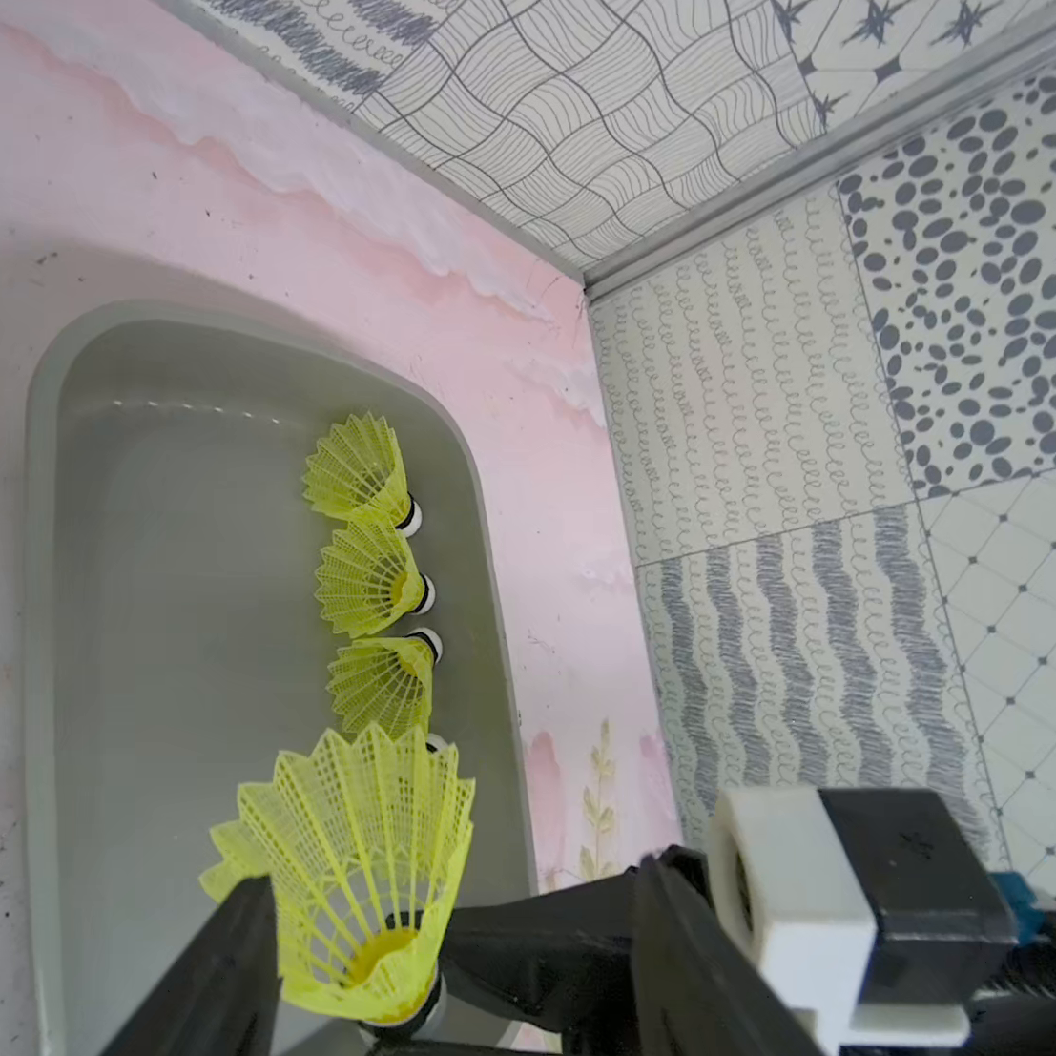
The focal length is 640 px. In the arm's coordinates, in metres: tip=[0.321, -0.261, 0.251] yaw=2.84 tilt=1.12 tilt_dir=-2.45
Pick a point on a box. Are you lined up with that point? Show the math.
Box: at (40, 587)
Going straight down, the gripper lands at: (50, 871)
Gap right in the picture: about -0.022 m
Gap up in the picture: about 0.082 m
Picture right, in the arm's axes = (cos(yaw), sin(yaw)) = (cos(2.84), sin(2.84)) = (-0.955, 0.297)
Picture up, in the arm's axes = (-sin(yaw), cos(yaw)) = (-0.297, -0.955)
Move = gap right * picture right + gap up * picture up = -0.022 * (-0.955, 0.297) + 0.082 * (-0.297, -0.955) = (-0.003, -0.085) m
Target = tip + move = (0.321, -0.261) + (-0.003, -0.085) = (0.318, -0.346) m
Distance to move = sqrt((-0.003)^2 + (-0.085)^2) = 0.085 m
Lined up (within 0.02 m)? 0.085 >= 0.02, so no
